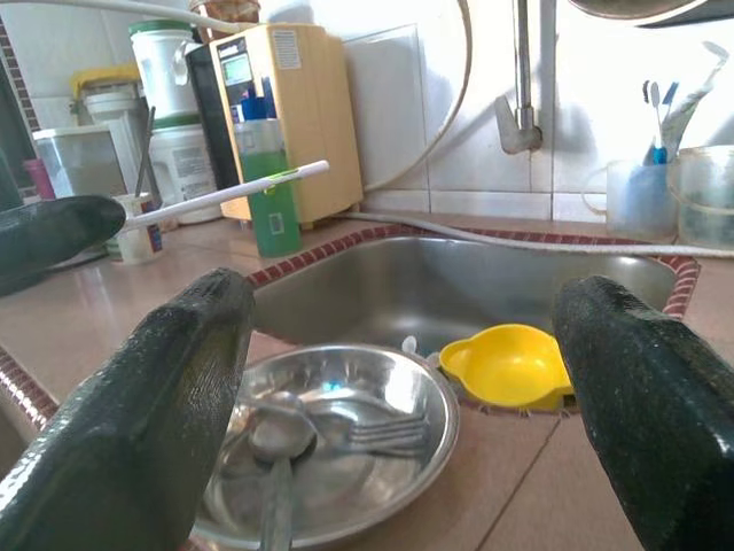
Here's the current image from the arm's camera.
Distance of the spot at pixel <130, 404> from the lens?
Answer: 0.058 meters.
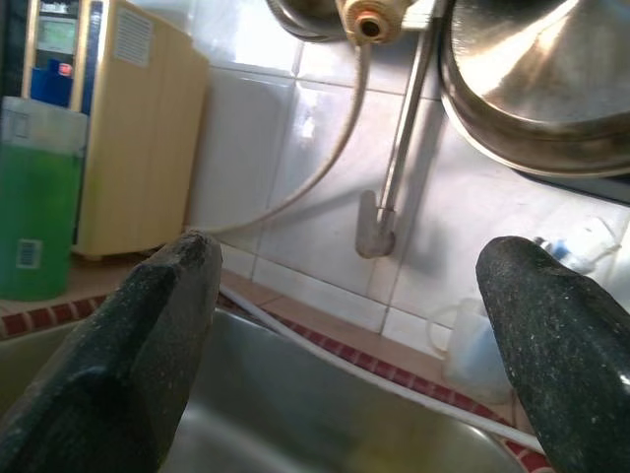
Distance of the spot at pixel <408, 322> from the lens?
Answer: 0.460 meters.
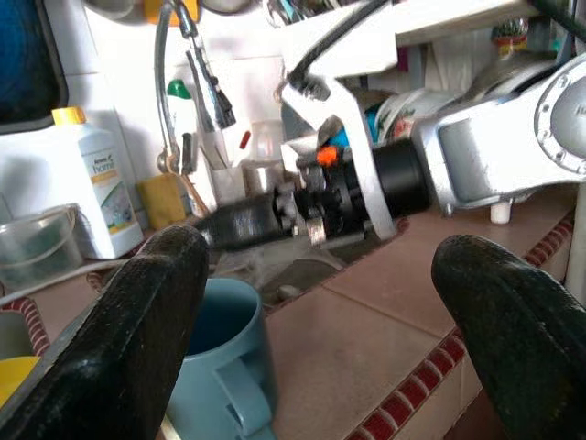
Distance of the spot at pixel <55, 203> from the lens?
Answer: 0.593 meters.
